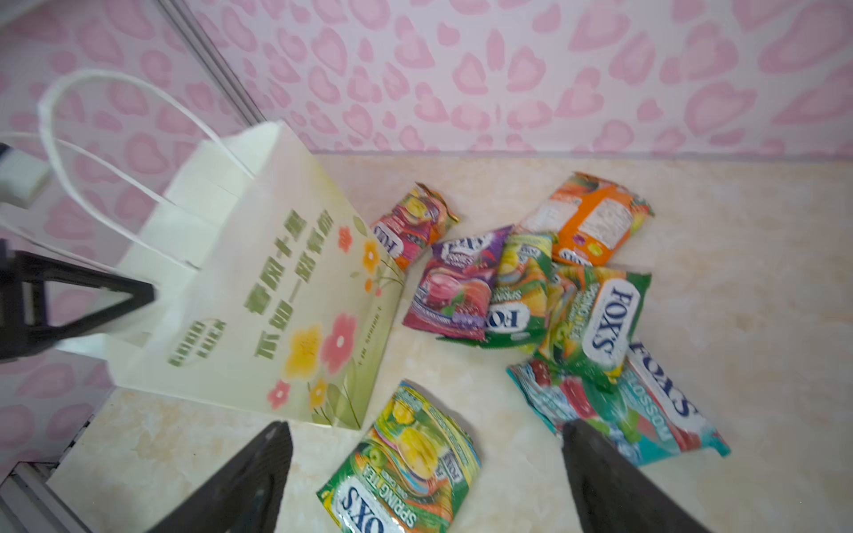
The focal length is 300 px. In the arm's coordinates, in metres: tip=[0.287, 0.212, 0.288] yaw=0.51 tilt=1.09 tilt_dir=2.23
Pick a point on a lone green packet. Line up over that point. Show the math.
Lone green packet: at (405, 471)
Going straight down, the gripper lands at: (496, 475)
Gap right in the picture ≈ -0.092 m
Gap up in the picture ≈ 0.003 m
Picture right, in the arm's axes = (cos(yaw), sin(yaw)) = (cos(0.51), sin(0.51)) = (0.873, 0.488)
Picture up, in the arm's axes = (-sin(yaw), cos(yaw)) = (-0.488, 0.873)
Move = gap right · picture right + gap up · picture up = -0.092 · (0.873, 0.488) + 0.003 · (-0.488, 0.873) = (-0.082, -0.042) m
New position = tip + move = (0.287, 0.212) + (-0.082, -0.042) = (0.205, 0.170) m
Length of the move = √((-0.082)² + (-0.042)²) = 0.092 m
Lined up to begin with (within 0.02 m)? 0.092 ≥ 0.02, so no
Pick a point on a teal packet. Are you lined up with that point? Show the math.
Teal packet: at (646, 405)
Going straight down, the gripper lands at: (496, 475)
Gap right in the picture ≈ 0.148 m
Gap up in the picture ≈ 0.049 m
Picture right, in the arm's axes = (cos(yaw), sin(yaw)) = (cos(0.51), sin(0.51)) = (0.873, 0.488)
Picture up, in the arm's axes = (-sin(yaw), cos(yaw)) = (-0.488, 0.873)
Move = gap right · picture right + gap up · picture up = 0.148 · (0.873, 0.488) + 0.049 · (-0.488, 0.873) = (0.105, 0.115) m
New position = tip + move = (0.287, 0.212) + (0.105, 0.115) = (0.392, 0.327) m
Length of the move = √(0.105² + 0.115²) = 0.156 m
Lined up (within 0.02 m)? 0.156 ≥ 0.02, so no
